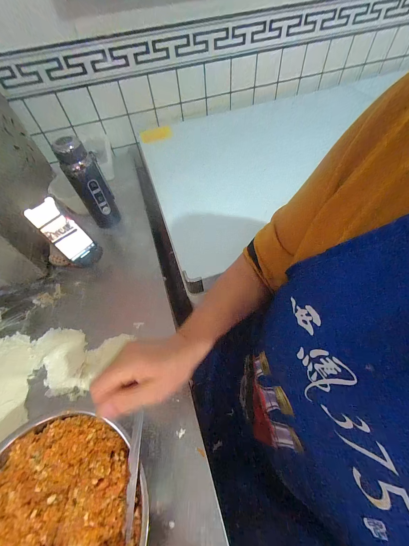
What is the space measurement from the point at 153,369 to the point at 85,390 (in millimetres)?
237

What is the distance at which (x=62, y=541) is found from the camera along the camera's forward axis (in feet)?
0.81

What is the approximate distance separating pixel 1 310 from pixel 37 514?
426 mm

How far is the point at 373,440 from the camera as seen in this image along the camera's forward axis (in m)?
0.17

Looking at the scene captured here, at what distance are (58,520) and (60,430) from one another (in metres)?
0.09

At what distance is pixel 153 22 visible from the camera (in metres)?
0.71

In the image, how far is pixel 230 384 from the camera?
1.462 feet

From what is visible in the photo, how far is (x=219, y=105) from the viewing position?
86.7 cm

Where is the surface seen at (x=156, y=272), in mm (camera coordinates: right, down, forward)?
(-120, -1, 565)

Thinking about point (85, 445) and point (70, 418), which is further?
point (70, 418)

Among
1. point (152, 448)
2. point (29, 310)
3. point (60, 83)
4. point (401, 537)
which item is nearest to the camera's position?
point (401, 537)

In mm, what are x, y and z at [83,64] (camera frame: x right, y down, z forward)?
(-375, -647, 699)

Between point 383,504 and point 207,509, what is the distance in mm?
253

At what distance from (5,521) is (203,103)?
110.7 cm

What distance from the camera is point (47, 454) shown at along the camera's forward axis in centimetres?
29.3

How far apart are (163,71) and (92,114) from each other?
287mm

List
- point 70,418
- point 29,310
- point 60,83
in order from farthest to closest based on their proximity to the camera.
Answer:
point 60,83, point 29,310, point 70,418

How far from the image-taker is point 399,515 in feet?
0.51

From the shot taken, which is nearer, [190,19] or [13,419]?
[13,419]

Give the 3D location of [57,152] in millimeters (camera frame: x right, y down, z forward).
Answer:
(-312, -257, 480)

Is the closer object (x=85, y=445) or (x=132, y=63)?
(x=85, y=445)

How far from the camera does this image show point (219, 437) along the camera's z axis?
392 mm

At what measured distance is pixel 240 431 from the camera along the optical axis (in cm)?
39.9
